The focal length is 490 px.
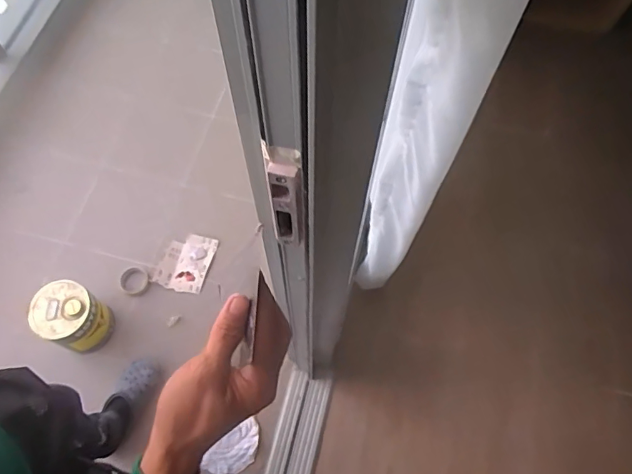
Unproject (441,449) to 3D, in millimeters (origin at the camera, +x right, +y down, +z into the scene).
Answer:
(315, 536, 1247)

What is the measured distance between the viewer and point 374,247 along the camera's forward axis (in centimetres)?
123.1

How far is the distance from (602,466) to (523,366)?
0.297m

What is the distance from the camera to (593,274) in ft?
5.008

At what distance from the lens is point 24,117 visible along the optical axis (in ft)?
5.584

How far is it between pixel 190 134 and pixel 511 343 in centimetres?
122.6

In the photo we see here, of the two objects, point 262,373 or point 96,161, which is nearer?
point 262,373

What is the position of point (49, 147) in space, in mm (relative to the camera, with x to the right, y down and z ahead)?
(-947, -316, 1677)

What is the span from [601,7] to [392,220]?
4.010ft

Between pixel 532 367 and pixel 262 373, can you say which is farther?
pixel 532 367

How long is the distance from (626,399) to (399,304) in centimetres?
64.2

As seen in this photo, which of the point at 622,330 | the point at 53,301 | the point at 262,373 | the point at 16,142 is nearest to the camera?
the point at 262,373

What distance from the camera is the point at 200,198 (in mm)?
1571

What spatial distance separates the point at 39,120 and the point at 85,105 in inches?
6.65

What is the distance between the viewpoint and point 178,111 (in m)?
1.730

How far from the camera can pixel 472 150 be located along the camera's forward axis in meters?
1.784

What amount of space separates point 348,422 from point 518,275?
73.4 cm

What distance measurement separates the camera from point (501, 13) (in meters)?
0.551

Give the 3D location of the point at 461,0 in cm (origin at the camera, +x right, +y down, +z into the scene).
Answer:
(16.9, -27.6, 57.9)

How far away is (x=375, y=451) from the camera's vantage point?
1.256 meters

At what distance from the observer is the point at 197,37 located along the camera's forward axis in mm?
1741

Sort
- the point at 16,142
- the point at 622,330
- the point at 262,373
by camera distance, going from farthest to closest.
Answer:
1. the point at 16,142
2. the point at 622,330
3. the point at 262,373
